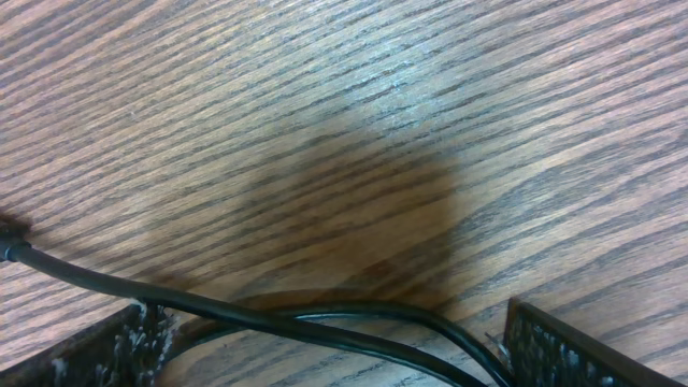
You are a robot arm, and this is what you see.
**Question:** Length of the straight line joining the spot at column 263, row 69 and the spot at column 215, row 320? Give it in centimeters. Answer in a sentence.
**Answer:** The direct distance between the spot at column 263, row 69 and the spot at column 215, row 320 works out to 7.5 centimeters.

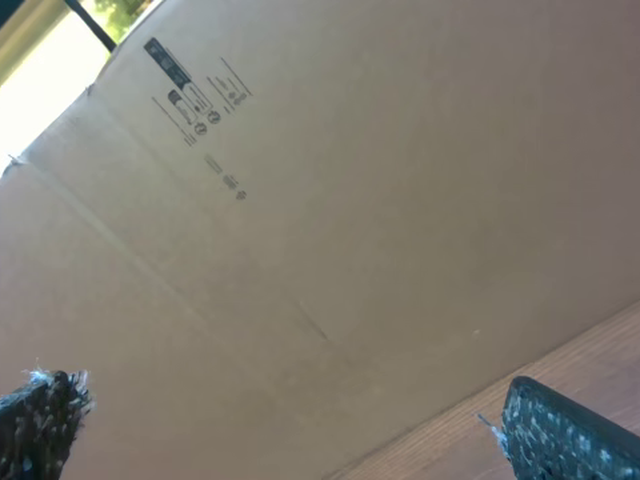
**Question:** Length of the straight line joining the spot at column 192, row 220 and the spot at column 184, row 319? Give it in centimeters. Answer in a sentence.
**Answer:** The direct distance between the spot at column 192, row 220 and the spot at column 184, row 319 works out to 16.9 centimeters.

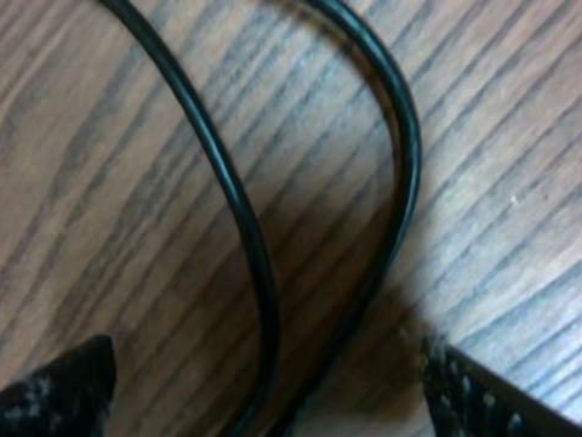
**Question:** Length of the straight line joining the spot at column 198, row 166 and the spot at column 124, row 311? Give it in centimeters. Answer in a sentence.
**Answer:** The direct distance between the spot at column 198, row 166 and the spot at column 124, row 311 works out to 4.4 centimeters.

